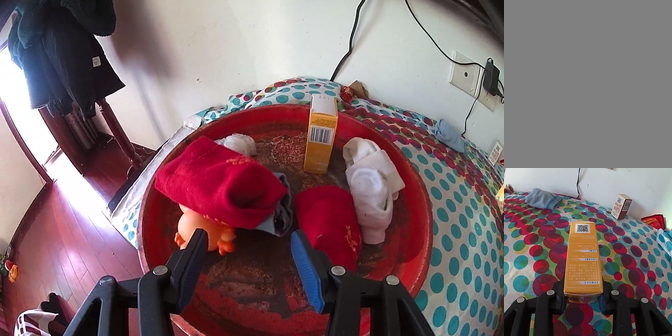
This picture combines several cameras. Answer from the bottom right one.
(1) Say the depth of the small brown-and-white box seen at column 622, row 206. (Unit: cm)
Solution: 20.7 centimetres
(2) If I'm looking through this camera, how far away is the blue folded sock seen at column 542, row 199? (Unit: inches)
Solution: 7.8 inches
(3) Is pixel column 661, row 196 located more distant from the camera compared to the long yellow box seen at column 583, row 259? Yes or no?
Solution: yes
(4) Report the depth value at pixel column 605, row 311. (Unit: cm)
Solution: 6.7 centimetres
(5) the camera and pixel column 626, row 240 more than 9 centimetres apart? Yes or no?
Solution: yes
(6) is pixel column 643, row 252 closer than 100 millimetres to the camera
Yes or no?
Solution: no
